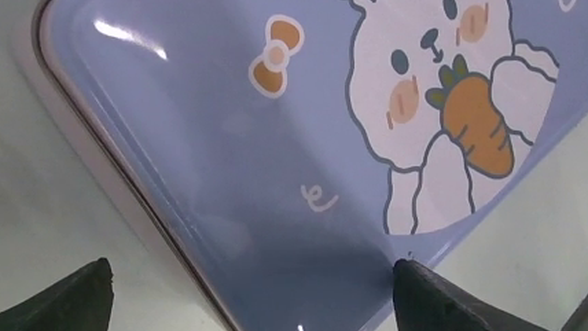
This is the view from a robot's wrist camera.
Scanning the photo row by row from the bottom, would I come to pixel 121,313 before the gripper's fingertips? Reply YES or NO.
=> YES.
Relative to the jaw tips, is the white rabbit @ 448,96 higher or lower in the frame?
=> Higher.
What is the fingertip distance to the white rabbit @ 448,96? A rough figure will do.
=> 7 cm.
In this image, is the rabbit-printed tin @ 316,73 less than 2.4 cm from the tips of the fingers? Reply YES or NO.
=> NO.
